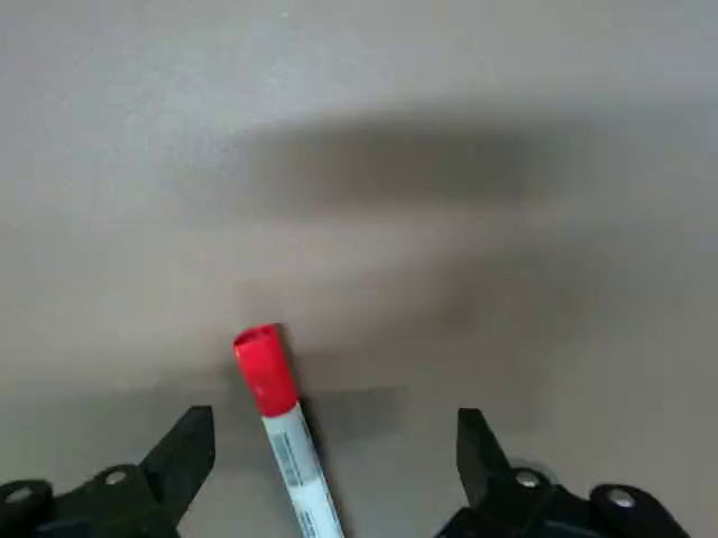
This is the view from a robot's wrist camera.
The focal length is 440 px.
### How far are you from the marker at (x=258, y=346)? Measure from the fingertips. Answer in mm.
38 millimetres

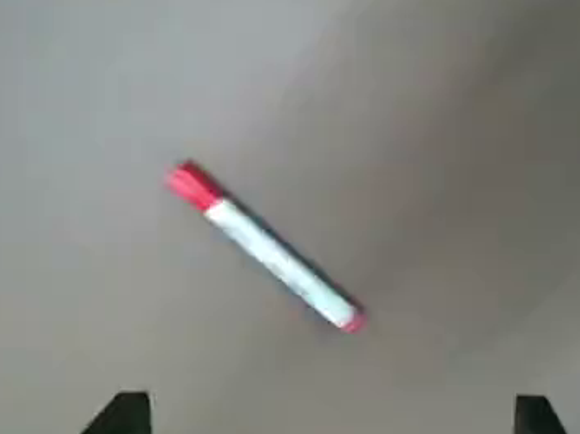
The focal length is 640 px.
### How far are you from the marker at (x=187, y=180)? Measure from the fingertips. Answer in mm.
237 millimetres

